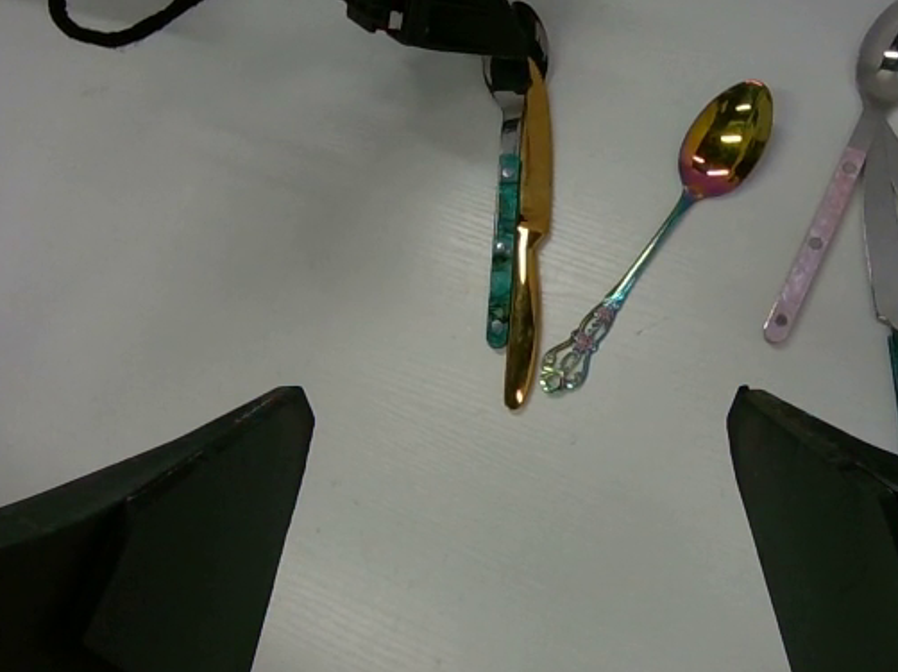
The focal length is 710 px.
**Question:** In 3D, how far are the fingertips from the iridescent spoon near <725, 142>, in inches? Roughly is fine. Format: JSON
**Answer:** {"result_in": 11}

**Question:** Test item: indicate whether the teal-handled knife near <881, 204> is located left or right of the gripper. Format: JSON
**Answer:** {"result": "right"}

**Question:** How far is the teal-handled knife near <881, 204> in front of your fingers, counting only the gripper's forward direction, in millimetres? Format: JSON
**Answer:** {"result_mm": 206}

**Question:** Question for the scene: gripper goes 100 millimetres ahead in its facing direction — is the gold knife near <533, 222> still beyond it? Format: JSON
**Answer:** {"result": true}

